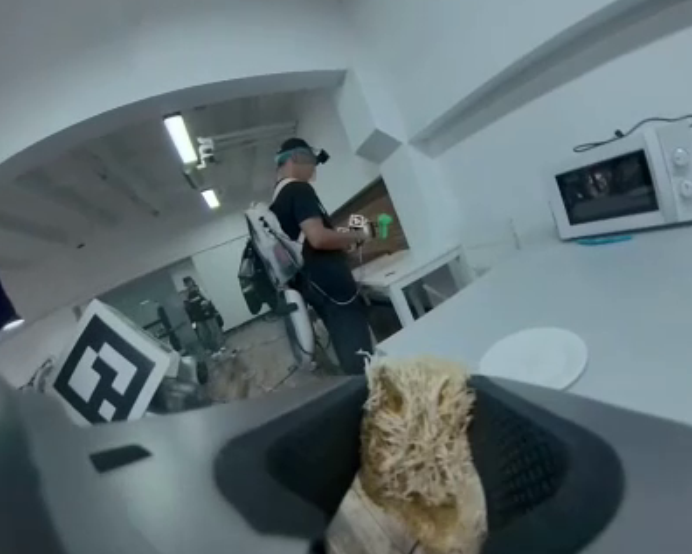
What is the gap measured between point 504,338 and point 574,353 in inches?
5.51

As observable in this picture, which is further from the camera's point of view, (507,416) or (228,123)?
(228,123)

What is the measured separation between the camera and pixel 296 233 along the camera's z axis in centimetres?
132.9

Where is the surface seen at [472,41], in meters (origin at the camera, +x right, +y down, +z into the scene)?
(0.531, -1.111, 0.852)

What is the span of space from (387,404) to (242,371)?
3.606 meters

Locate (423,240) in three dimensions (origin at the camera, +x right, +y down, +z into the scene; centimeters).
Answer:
(54.7, -25.9, 180.3)

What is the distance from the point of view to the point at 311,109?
9.275 ft

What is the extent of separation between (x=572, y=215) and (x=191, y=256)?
5886mm

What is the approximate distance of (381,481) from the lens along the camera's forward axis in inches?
3.91

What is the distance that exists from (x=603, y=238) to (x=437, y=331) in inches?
21.22

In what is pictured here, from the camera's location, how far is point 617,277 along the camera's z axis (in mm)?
337

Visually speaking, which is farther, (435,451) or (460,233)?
(460,233)

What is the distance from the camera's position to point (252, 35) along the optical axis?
4.307 ft

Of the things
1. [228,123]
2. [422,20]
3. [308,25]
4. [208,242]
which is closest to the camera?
[422,20]

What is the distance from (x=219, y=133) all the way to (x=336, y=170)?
205.6 centimetres

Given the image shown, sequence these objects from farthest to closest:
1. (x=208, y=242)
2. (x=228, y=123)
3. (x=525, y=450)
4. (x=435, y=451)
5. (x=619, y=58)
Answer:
(x=208, y=242), (x=228, y=123), (x=619, y=58), (x=435, y=451), (x=525, y=450)

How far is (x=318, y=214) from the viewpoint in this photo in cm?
127.7

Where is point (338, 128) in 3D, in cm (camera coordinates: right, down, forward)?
(-13.6, -150.2, 248.5)

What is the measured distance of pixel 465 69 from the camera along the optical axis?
961mm

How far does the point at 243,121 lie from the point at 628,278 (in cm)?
433.5

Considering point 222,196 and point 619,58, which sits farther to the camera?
point 222,196

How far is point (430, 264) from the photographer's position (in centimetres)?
133.2

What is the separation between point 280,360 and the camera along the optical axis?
3.121 meters
